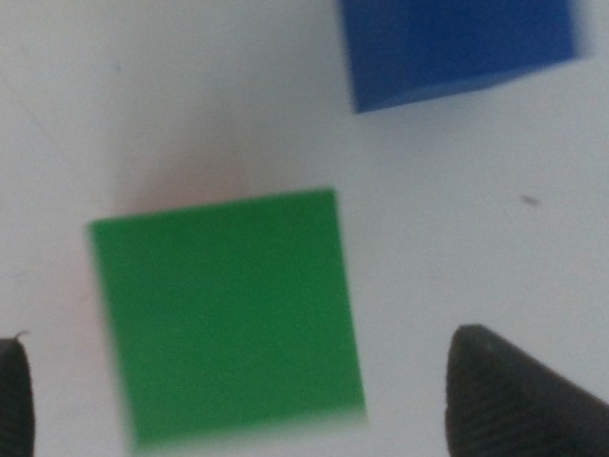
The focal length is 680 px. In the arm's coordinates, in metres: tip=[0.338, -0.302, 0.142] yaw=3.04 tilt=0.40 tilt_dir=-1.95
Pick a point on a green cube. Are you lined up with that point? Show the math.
Green cube: pixel (229, 313)
Where the gripper would land: (228, 349)
Error right in the image ~ 0.000 m
Error up in the image ~ 0.007 m
Image right, in the arm's axes = (cos(yaw), sin(yaw)) = (cos(3.04), sin(3.04)) = (-0.995, 0.101)
Image up, in the arm's axes = (-sin(yaw), cos(yaw)) = (-0.101, -0.995)
Move = error right * image right + error up * image up = 0.000 * (-0.995, 0.101) + 0.007 * (-0.101, -0.995) = (-0.001, -0.007) m
Goal = tip + move = (0.338, -0.302) + (-0.001, -0.007) = (0.337, -0.309) m
Distance to move = sqrt((-0.001)**2 + (-0.007)**2) = 0.007 m
Lined up (within 0.02 m)? 0.007 < 0.02, so yes
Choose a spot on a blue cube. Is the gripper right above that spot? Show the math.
Blue cube: pixel (454, 14)
Where the gripper would land: (228, 349)
Error right in the image ~ 0.070 m
Error up in the image ~ 0.080 m
Image right, in the arm's axes = (cos(yaw), sin(yaw)) = (cos(3.04), sin(3.04)) = (-0.995, 0.101)
Image up, in the arm's axes = (-sin(yaw), cos(yaw)) = (-0.101, -0.995)
Move = error right * image right + error up * image up = 0.070 * (-0.995, 0.101) + 0.080 * (-0.101, -0.995) = (-0.078, -0.073) m
Goal = tip + move = (0.338, -0.302) + (-0.078, -0.073) = (0.260, -0.375) m
Distance to move = sqrt((-0.078)**2 + (-0.073)**2) = 0.107 m
Lined up (within 0.02 m)? 0.107 >= 0.02, so no
